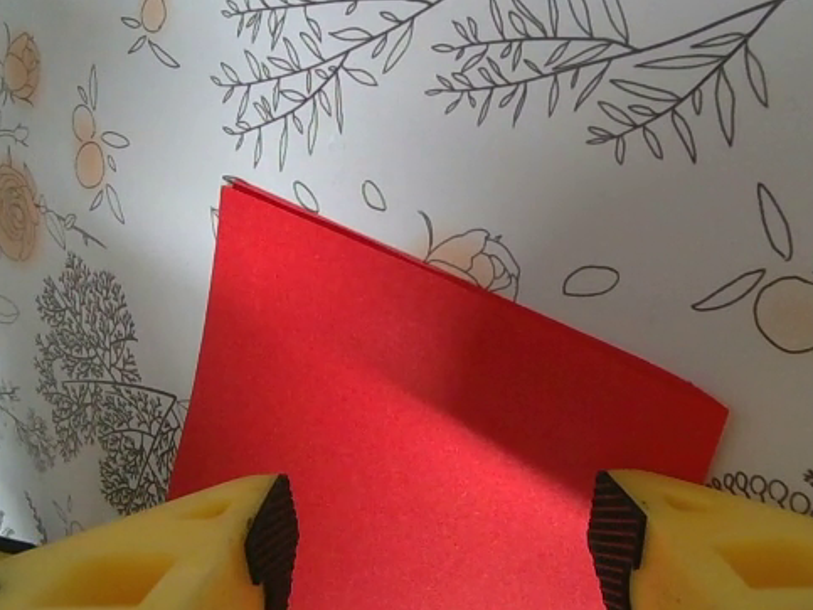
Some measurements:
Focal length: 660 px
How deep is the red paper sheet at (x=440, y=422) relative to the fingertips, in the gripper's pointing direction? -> 0.6 inches
